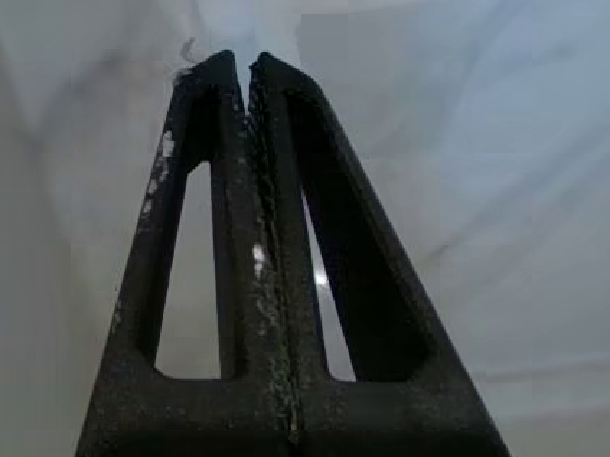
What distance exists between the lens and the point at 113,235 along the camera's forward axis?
541 millimetres

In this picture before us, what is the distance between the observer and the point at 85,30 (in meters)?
0.472

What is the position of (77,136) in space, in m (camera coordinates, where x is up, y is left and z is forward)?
(0.051, 0.126, 0.504)

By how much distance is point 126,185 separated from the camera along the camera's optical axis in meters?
0.521

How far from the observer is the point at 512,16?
1.559ft

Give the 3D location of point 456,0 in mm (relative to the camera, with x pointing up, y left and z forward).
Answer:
(113, -73, 469)

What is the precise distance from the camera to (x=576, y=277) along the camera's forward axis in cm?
59.7

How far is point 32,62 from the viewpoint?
1.567 ft

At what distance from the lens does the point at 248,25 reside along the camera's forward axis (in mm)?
469

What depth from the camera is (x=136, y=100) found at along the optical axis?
1.622ft

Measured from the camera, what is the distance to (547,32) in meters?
0.482

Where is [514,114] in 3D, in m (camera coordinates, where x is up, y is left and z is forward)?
(0.061, -0.109, 0.514)
